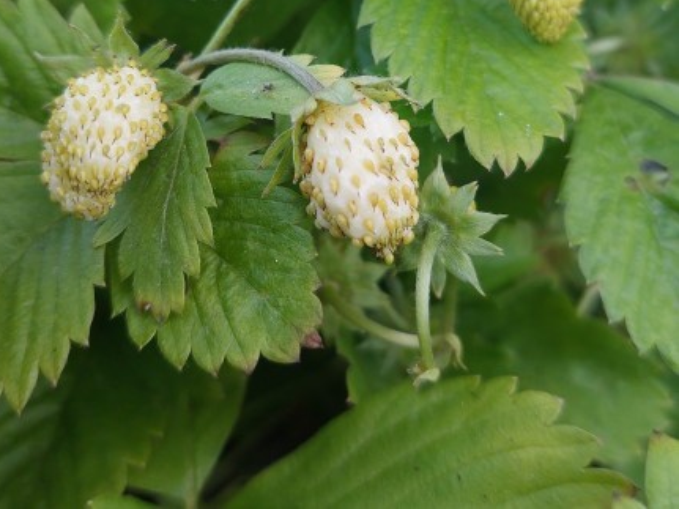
(1) Distance of the unripe strawberry seen at x=361, y=175 from camera < 28cm? Return a boolean.
Solution: true
(2) Depth-wise, the spot at pixel x=356, y=137 or the spot at pixel x=500, y=46: which comes first?
Solution: the spot at pixel x=356, y=137
(3) Estimate the distance from the camera to the spot at pixel x=84, y=229. Measure in cm.
Solution: 17.2cm
(4) How far off is the spot at pixel x=624, y=96 from whoever took this picture, in cm?
Solution: 19.3cm
(5) Judging from the image, how far is the unripe strawberry seen at x=361, y=175 from the spot at pixel x=500, y=46, in cm?
Solution: 3.6cm
